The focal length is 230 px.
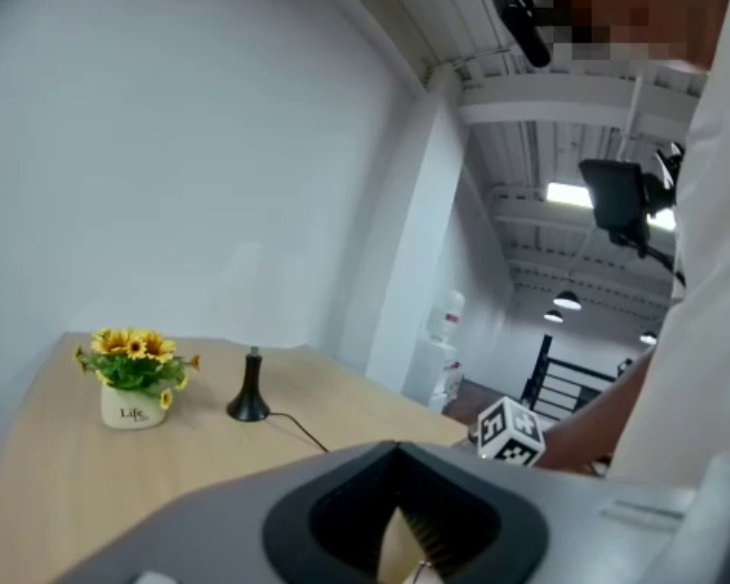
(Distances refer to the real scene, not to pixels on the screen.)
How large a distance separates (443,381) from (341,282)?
1218mm

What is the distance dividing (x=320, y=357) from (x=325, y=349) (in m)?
0.319

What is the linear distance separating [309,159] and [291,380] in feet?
3.126

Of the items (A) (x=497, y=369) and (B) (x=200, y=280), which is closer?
(B) (x=200, y=280)

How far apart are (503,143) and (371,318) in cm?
221.0

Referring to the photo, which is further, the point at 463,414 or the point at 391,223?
the point at 463,414

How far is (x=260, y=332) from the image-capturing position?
0.370 meters

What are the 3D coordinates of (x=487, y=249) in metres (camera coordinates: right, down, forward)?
(1.851, -0.689, 3.277)

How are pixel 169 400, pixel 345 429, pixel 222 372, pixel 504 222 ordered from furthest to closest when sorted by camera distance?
pixel 504 222 → pixel 222 372 → pixel 345 429 → pixel 169 400

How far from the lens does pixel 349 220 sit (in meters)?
1.277

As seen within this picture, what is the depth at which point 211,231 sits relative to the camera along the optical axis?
30.99 inches

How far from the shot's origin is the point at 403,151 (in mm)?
1371

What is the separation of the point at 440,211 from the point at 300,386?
1387mm

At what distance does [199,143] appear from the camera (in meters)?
0.680

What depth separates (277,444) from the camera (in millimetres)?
369

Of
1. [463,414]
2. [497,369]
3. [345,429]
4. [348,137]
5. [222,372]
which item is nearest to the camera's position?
[345,429]

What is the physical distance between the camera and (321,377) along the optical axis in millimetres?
767

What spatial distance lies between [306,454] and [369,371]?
36.36 inches

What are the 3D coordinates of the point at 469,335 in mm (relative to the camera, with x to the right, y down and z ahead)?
(1649, 664, 3388)

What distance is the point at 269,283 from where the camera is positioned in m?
0.389

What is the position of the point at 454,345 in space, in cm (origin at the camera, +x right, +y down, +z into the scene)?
(122.4, 71.0, 297.3)

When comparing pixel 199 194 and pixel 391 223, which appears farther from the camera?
pixel 391 223

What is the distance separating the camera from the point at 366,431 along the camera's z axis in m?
0.491
